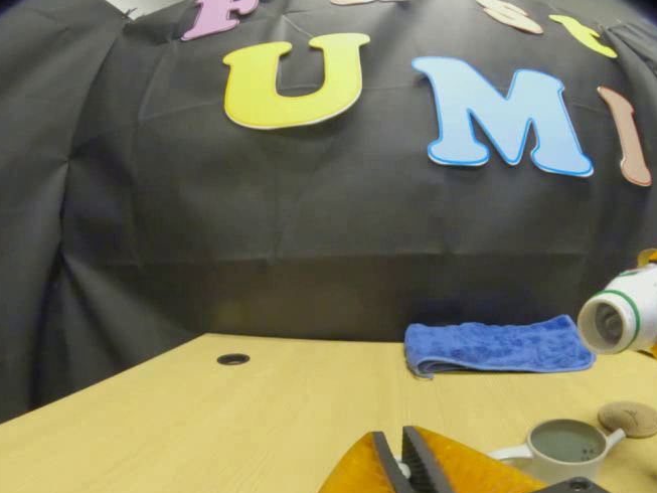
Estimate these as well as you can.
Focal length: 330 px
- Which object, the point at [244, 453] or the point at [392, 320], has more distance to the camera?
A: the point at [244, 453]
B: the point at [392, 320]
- B
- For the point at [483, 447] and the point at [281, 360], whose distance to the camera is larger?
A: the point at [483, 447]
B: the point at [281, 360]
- B
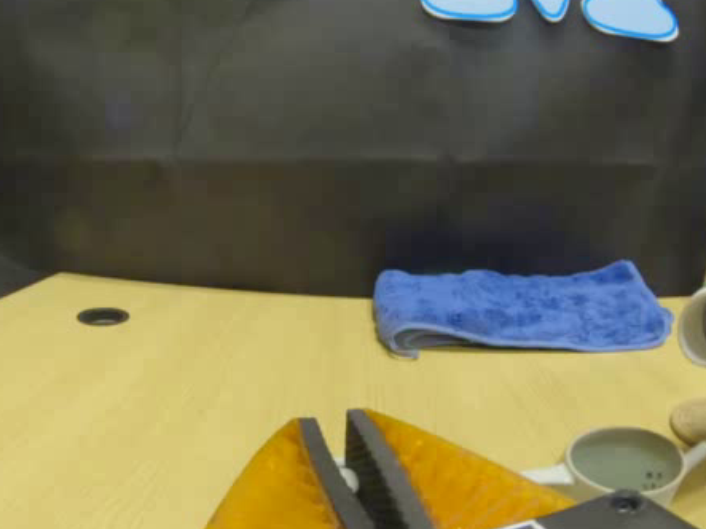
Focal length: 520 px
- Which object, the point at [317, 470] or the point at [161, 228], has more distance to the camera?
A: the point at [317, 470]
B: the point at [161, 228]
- B
